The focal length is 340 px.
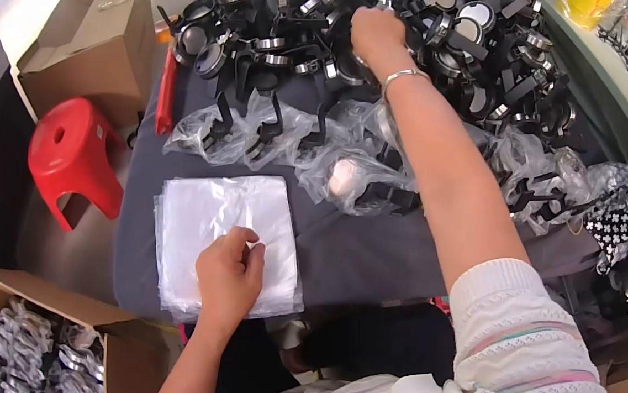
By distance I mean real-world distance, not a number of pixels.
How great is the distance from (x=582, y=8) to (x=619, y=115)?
30.0cm

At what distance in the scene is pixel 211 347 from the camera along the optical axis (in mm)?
335

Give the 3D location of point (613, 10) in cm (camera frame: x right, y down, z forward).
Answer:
(71.7, -46.8, 49.5)

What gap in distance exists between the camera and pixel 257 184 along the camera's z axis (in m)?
0.48

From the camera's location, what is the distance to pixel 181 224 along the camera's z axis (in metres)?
0.43

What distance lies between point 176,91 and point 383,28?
1.259 feet

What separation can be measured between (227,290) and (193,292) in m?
0.08

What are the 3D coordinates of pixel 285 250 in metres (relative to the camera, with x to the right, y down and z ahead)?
(-0.037, 0.069, 0.436)

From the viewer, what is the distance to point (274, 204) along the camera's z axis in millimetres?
467

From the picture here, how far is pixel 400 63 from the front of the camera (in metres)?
0.38

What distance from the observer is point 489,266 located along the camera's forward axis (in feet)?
0.68

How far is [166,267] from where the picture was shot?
396 mm

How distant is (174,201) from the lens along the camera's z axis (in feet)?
1.45

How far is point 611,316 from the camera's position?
70.3 cm

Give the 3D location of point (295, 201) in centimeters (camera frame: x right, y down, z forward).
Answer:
(-2.7, 0.7, 48.3)

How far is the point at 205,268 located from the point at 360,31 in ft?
1.19

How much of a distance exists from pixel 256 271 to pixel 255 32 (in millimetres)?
408

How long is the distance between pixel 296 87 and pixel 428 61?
244 millimetres
